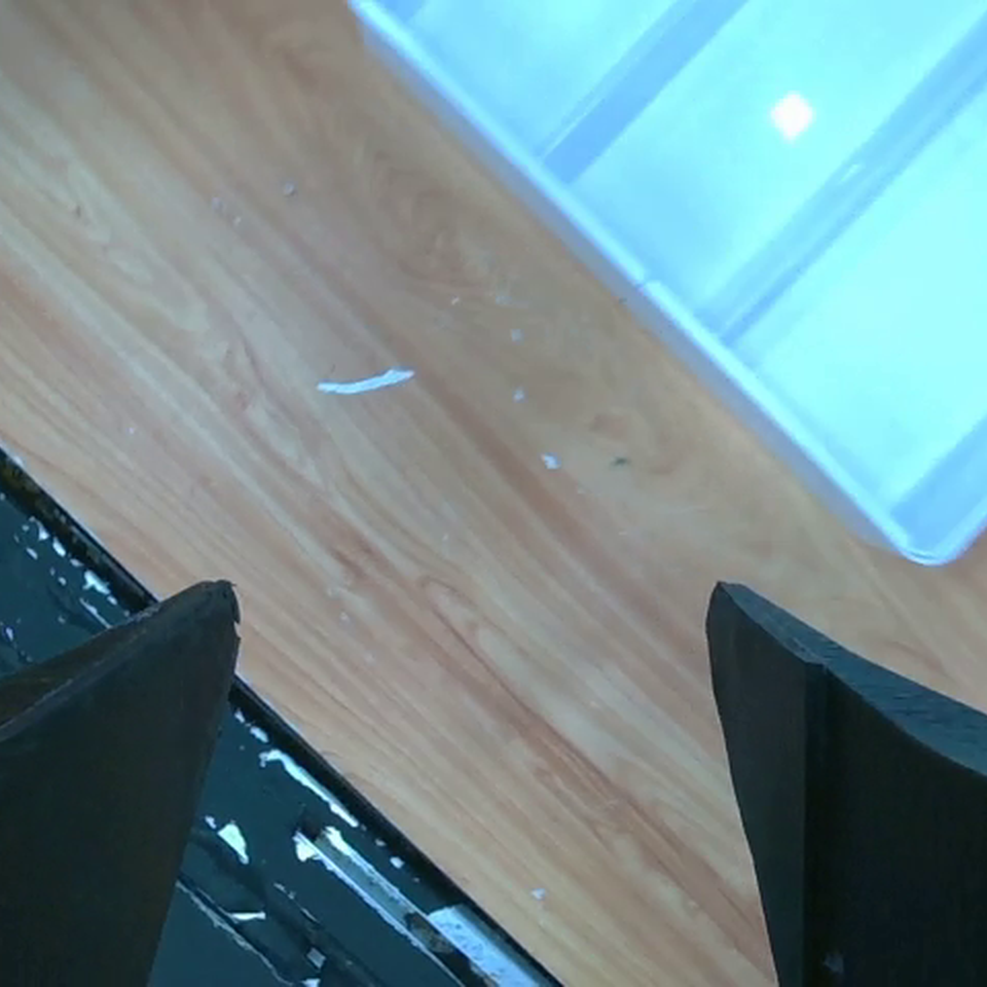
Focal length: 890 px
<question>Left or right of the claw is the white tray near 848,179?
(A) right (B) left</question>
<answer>A</answer>
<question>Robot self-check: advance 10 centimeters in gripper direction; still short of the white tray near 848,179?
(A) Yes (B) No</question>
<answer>A</answer>
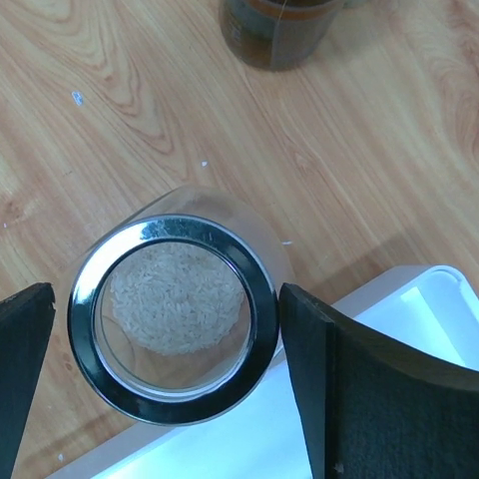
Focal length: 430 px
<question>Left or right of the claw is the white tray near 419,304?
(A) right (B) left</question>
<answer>A</answer>
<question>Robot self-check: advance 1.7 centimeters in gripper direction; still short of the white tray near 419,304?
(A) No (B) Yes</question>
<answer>B</answer>
